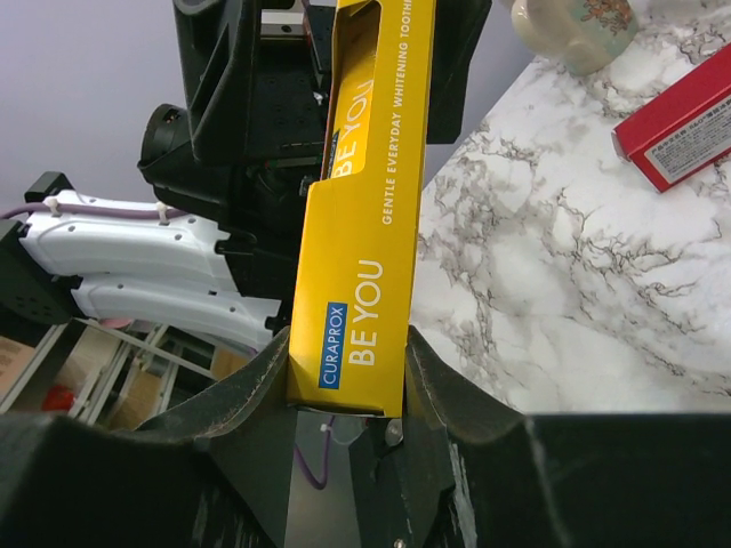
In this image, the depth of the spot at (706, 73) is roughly 0.300 m.
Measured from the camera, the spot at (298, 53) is 0.249 m away.
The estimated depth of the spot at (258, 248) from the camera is 0.329 m.
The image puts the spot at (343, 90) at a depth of 0.155 m.
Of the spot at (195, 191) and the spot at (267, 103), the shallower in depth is the spot at (267, 103).
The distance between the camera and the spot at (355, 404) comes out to 0.115 m.
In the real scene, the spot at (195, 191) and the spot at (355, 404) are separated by 0.233 m, point to point.
